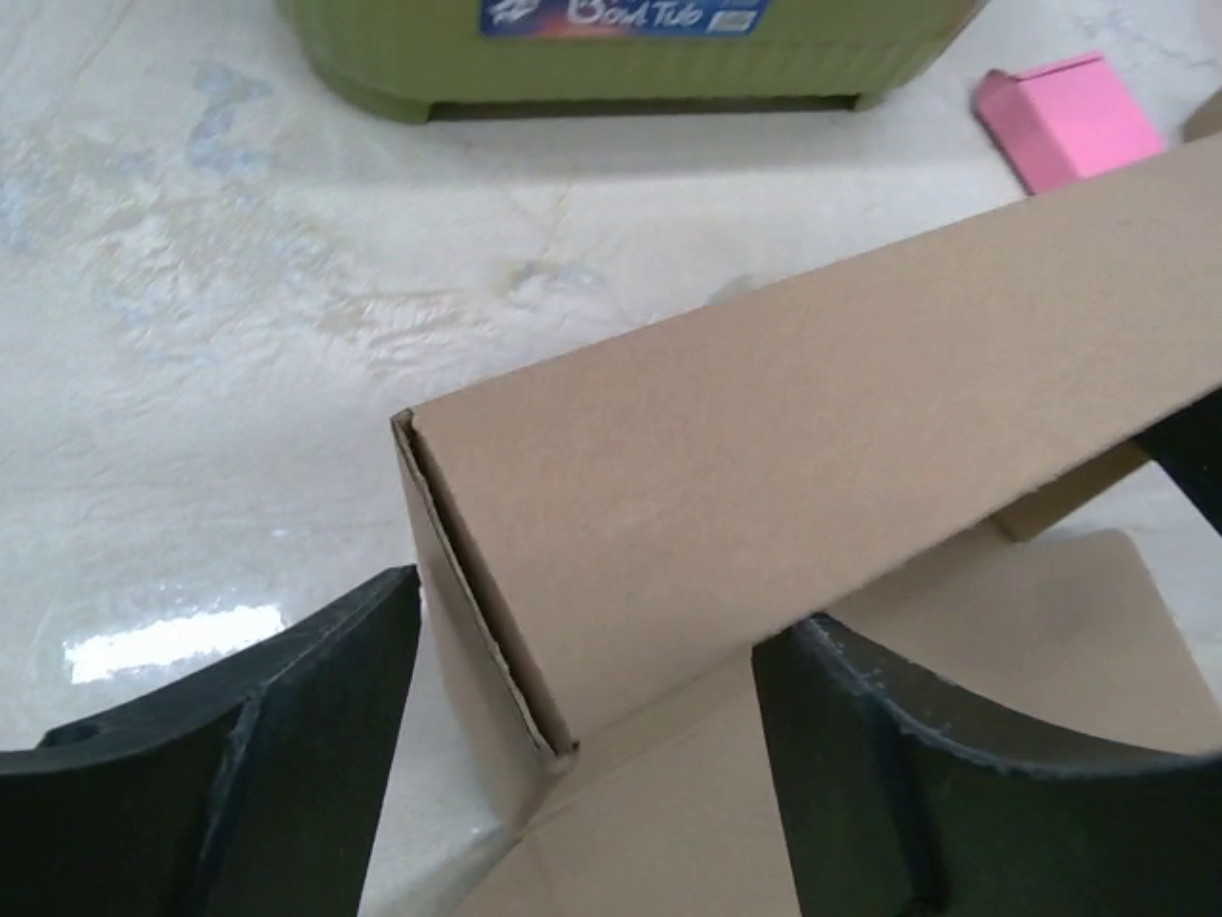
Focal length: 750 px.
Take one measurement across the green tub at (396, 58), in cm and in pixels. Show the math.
Physical size ≈ 29.6 cm
Opposite edges: (312, 61), (930, 61)
Apparent size = 930 − 312 = 618 px
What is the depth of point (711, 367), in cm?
13.5
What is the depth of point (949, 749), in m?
0.066
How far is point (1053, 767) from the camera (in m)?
0.054
